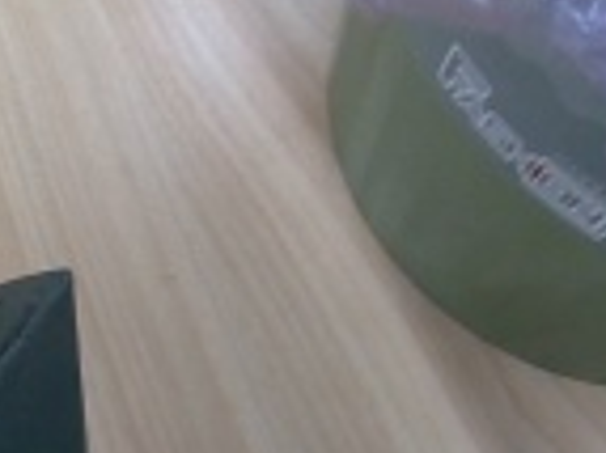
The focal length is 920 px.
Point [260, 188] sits 0.249 metres from the camera.
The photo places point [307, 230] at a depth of 0.246 metres.
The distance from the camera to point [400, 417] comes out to 0.228 metres.
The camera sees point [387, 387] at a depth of 0.231 metres.
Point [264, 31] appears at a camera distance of 0.273 metres.
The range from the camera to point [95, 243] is 0.231 metres.
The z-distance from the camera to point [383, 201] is 0.239 metres.
